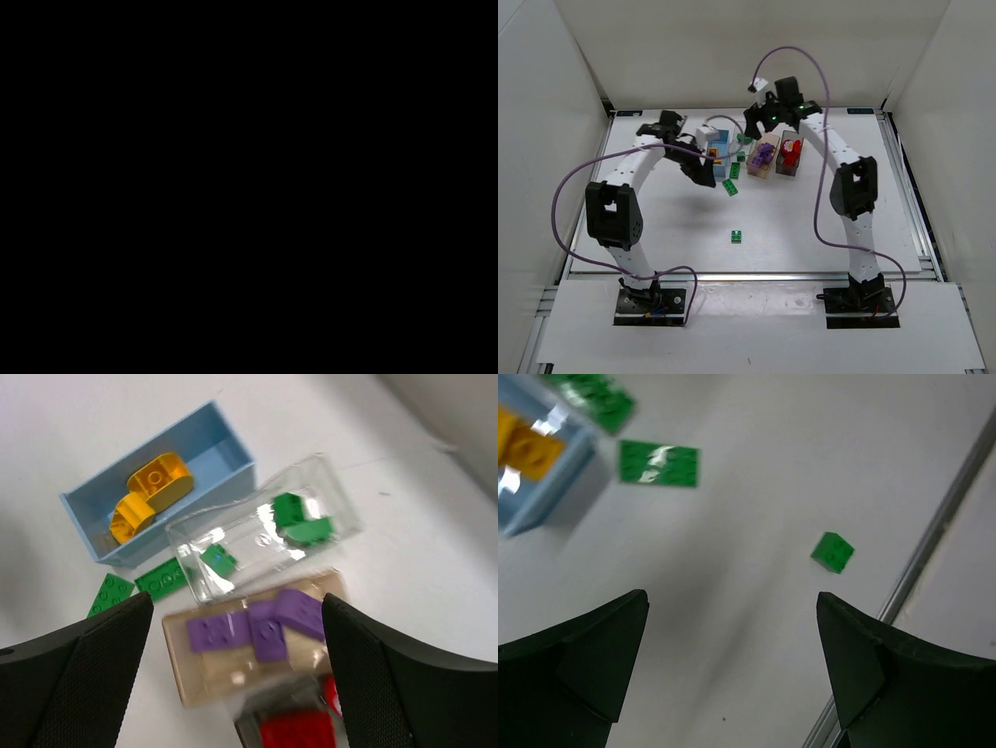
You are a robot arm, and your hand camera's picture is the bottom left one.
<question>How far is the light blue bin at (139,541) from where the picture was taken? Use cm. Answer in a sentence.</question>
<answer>Along the camera's viewing axis, the light blue bin at (139,541) is 28.0 centimetres out.</answer>
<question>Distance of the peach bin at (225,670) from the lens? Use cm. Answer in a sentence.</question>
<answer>The peach bin at (225,670) lies at roughly 32.0 centimetres from the camera.</answer>
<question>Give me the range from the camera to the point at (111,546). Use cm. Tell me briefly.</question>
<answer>The depth of the point at (111,546) is 30.6 centimetres.</answer>
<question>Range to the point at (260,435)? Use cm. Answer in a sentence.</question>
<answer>The point at (260,435) has a depth from the camera of 34.5 centimetres.</answer>
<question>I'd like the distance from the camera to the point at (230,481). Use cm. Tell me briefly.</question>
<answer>The depth at the point at (230,481) is 27.3 centimetres.</answer>
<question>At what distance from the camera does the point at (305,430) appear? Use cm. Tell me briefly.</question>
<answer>The depth of the point at (305,430) is 34.2 centimetres.</answer>
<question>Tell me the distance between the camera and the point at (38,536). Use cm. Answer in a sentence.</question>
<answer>From the viewpoint of this photo, the point at (38,536) is 35.0 centimetres away.</answer>
